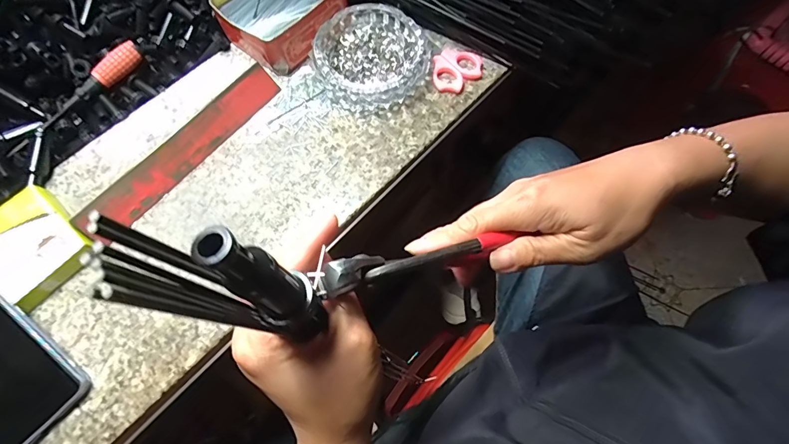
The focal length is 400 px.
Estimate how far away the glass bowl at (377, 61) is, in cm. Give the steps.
Opposite edges: (311, 55), (430, 55)
Physical size ~ 12.8 cm
Size in pixels = 430 - 311 = 119 px
Depth = focal length * physical size / size in pixels = 400 * 12.8 / 119 = 43.0 cm
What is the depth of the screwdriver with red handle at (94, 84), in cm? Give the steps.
Opposite edges: (38, 129), (142, 54)
Physical size ~ 13.3 cm
Size in pixels = sqrt((142 - 38)**2 + (129 - 54)**2) = 128 px
Depth = focal length * physical size / size in pixels = 400 * 13.3 / 128 = 41.6 cm
